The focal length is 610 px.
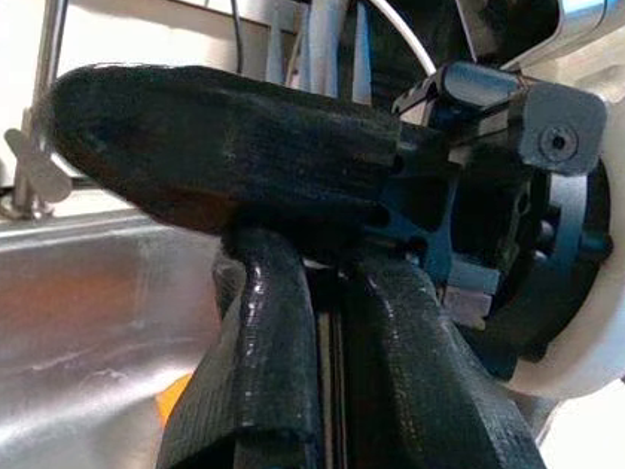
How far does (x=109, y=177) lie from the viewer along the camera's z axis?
10.2cm

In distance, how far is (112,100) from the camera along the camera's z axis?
100mm

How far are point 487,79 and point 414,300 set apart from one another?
0.191 ft

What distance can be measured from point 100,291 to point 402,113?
0.466 metres

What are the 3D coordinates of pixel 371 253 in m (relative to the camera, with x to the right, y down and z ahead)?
(0.009, 0.003, 0.097)

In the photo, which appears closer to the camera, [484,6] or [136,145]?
[136,145]

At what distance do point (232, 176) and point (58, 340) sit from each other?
1.590 ft

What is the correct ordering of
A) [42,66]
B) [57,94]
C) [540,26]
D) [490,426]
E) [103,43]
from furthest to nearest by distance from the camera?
[103,43] → [42,66] → [540,26] → [57,94] → [490,426]

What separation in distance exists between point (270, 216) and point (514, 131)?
42 mm

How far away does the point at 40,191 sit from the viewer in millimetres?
470

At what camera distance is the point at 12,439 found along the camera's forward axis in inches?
19.30

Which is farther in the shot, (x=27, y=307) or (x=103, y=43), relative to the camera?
(x=103, y=43)

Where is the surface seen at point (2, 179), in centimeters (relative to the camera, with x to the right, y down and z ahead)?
(-28.3, -5.0, 52.1)

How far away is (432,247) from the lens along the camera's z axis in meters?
0.110

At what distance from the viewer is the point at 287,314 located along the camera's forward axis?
78 mm

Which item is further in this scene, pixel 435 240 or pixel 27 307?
pixel 27 307

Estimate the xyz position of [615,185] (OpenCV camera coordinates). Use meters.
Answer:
(0.055, -0.009, 0.114)

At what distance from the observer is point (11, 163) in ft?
1.761

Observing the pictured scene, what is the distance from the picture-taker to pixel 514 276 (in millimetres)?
115

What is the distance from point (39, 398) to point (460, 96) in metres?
0.517

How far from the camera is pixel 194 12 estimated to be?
0.658m

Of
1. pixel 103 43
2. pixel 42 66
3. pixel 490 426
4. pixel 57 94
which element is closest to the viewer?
pixel 490 426
